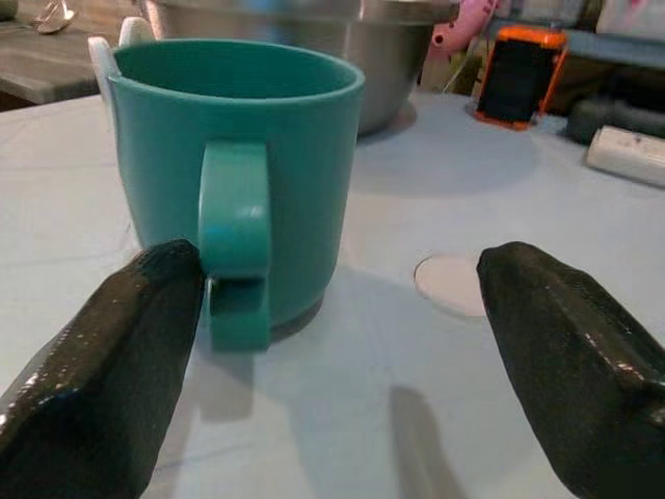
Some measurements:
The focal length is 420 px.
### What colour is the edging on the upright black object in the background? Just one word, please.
Orange

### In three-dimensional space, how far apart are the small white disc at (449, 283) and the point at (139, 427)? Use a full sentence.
The Euclidean distance from the small white disc at (449, 283) to the point at (139, 427) measures 164 mm.

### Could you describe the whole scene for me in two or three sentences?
A mug stands on a pale tabletop with its handle facing the camera, between two dark, shiny gripper fingers. A flat, pale round piece lies on the table to the right of the mug. Behind them are a large metal bowl and some blurry clutter, with a spoon on another surface at the back left.

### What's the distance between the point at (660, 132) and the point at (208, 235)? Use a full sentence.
The distance from the point at (660, 132) to the point at (208, 235) is 421 mm.

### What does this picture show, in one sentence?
It shows a close-up view of a mug on a light tabletop, with a gripper's two dark fingers in the foreground and a metal bowl behind.

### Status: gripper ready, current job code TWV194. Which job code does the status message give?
The job code is TWV194.

